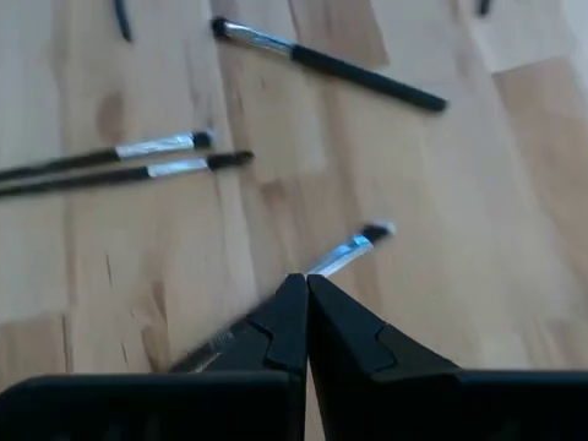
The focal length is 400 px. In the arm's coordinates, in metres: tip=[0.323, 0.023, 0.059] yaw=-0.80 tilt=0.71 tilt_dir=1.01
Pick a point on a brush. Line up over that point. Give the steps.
Brush: at (349, 252)
Where the gripper would land: (329, 314)
Error right in the picture ≈ 0.010 m
Error up in the picture ≈ 0.026 m
Picture right, in the arm's axes = (cos(yaw), sin(yaw)) = (cos(-0.80), sin(-0.80)) = (0.697, -0.717)
Picture up, in the arm's axes = (-sin(yaw), cos(yaw)) = (0.717, 0.697)
Move = error right * picture right + error up * picture up = 0.010 * (0.697, -0.717) + 0.026 * (0.717, 0.697) = (0.026, 0.011) m
Target = tip + move = (0.323, 0.023) + (0.026, 0.011) = (0.349, 0.034) m
Distance to move = sqrt(0.026^2 + 0.011^2) = 0.028 m
Already lined up (within 0.02 m)? 0.028 >= 0.02, so no
